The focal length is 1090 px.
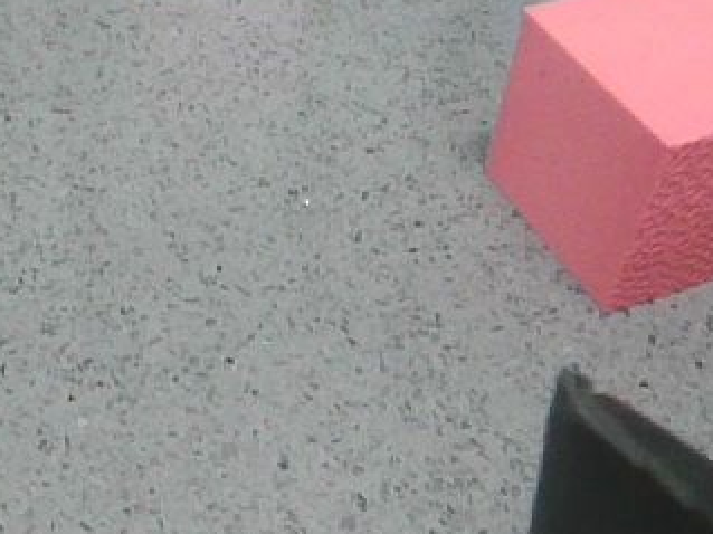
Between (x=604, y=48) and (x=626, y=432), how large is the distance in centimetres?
20.3

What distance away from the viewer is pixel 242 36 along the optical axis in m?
0.377

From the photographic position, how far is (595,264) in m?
0.302

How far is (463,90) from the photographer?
36.7 cm

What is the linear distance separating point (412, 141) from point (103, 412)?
0.136 metres

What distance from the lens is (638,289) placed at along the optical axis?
30.3 cm

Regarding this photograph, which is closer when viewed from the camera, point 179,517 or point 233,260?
point 179,517

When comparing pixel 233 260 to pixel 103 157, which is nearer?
pixel 233 260

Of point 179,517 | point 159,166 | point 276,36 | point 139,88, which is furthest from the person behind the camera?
point 276,36

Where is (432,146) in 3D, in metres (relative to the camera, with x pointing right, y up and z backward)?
(0.024, 0.038, -0.346)

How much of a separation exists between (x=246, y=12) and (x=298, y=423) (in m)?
0.176

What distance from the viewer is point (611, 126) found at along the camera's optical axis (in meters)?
0.279

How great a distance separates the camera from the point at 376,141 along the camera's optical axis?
345 millimetres

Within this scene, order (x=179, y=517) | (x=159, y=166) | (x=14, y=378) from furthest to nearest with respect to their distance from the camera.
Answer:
(x=159, y=166)
(x=14, y=378)
(x=179, y=517)

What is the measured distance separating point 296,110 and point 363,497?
141 millimetres

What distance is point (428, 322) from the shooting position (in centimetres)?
29.7

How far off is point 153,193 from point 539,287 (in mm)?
113

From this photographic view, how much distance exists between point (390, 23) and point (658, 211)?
146 millimetres

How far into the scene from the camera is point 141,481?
25.4 centimetres

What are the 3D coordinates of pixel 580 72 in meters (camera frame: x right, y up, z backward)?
(0.056, 0.049, -0.284)

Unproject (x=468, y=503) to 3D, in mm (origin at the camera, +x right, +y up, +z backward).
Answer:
(25, -54, -261)

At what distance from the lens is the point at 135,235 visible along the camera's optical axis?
307 millimetres

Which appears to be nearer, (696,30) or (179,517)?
(179,517)
